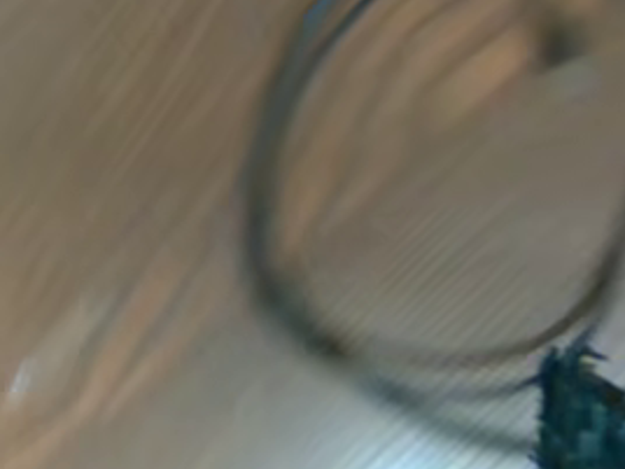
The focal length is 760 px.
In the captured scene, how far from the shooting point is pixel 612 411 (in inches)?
3.30

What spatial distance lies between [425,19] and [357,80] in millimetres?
40

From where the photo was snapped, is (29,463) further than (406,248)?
Yes

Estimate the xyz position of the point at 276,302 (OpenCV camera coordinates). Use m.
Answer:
(-0.019, 0.033, 0.375)

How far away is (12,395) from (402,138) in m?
0.255

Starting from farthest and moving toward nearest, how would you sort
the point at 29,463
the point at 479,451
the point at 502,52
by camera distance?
the point at 29,463 > the point at 479,451 > the point at 502,52

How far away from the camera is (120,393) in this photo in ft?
1.311

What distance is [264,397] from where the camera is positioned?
1.259ft

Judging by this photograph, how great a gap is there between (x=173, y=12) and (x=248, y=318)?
0.512 feet

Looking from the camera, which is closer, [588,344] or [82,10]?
[588,344]

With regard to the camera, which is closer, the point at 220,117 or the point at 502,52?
the point at 502,52

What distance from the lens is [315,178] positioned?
0.362 metres

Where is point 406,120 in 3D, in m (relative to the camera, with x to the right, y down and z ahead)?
(0.042, -0.053, 0.350)

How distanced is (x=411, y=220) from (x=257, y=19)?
0.391ft

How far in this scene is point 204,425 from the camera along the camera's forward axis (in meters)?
0.393

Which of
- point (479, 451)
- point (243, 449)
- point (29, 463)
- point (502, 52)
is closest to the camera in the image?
point (502, 52)

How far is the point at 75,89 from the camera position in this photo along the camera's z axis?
380 mm

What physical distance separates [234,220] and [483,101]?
129 millimetres

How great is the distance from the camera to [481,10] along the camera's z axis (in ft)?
1.105

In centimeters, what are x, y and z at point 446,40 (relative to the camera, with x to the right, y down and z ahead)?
(5.9, -8.7, 34.1)

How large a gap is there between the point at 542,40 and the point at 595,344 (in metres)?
0.133

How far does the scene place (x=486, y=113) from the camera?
34.3 centimetres

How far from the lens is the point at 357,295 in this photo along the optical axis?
1.202 feet
